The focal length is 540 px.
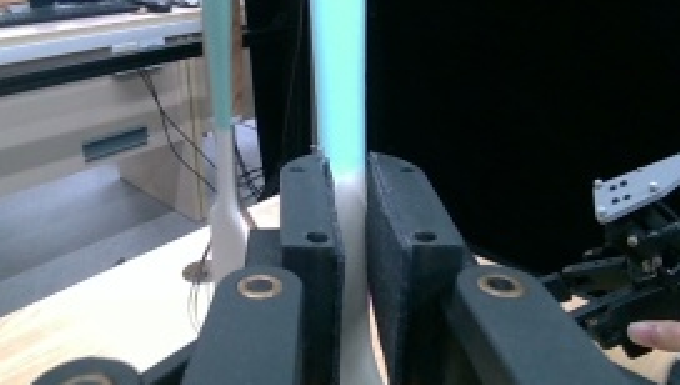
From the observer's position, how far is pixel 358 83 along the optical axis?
0.104 m

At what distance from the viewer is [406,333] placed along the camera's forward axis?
8.4 cm

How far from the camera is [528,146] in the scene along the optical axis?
112.0 centimetres

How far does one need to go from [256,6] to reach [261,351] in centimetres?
153.0

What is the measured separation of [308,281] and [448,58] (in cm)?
115.9

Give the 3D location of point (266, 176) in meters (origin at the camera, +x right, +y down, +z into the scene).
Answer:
(-0.238, -0.052, 1.718)

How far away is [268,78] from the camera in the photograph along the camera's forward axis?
5.092 feet

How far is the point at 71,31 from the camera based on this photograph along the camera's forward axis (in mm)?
1384

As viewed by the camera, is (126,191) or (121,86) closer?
(121,86)

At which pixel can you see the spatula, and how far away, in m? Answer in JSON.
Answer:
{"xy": [336, 31], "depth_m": 0.098}

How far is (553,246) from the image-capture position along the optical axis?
1.156m

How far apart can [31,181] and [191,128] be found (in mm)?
516

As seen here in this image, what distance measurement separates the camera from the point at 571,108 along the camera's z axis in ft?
3.414

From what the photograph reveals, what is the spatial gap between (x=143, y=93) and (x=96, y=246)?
54.0 cm

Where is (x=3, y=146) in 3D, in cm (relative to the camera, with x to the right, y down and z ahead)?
(-88.2, -12.0, 134.0)

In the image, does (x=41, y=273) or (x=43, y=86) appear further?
(x=41, y=273)

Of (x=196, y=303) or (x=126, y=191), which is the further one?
(x=126, y=191)

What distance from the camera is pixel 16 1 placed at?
1746mm
